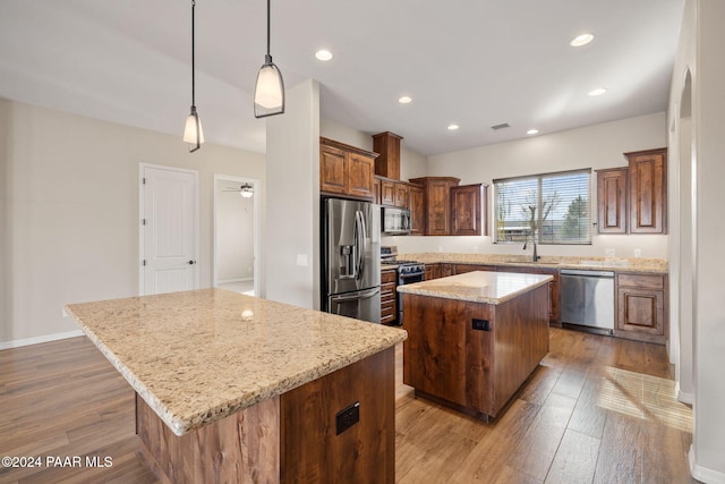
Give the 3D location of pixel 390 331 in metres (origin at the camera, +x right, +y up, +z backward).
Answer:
(0.11, -0.36, -1.33)

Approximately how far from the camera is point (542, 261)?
5.14 m

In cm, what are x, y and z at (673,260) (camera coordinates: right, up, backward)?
(292, -17, -307)

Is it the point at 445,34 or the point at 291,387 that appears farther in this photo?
the point at 445,34

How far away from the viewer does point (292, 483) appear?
3.11ft

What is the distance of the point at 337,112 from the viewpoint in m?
4.31

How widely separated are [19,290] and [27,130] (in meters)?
1.87

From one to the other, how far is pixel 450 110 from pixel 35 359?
548cm

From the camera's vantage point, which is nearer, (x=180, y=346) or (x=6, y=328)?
(x=180, y=346)

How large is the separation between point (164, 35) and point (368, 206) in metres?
2.50

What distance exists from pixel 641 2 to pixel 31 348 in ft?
21.7

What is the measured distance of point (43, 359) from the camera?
3438 millimetres

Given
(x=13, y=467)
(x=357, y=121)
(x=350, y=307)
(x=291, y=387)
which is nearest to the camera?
(x=291, y=387)

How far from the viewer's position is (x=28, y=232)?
3.85 metres

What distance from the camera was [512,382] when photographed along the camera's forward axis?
8.28 feet

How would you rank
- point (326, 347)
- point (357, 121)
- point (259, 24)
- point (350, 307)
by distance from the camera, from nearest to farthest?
point (326, 347), point (259, 24), point (350, 307), point (357, 121)

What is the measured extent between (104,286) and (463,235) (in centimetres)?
552

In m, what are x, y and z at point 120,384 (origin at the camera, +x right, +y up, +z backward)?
(-2.16, -1.28, -2.92)

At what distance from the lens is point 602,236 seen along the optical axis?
4.78 metres

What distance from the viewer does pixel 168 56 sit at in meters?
2.99

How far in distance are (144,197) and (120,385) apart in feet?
9.16

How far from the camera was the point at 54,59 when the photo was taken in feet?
9.84

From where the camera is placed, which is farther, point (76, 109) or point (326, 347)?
point (76, 109)
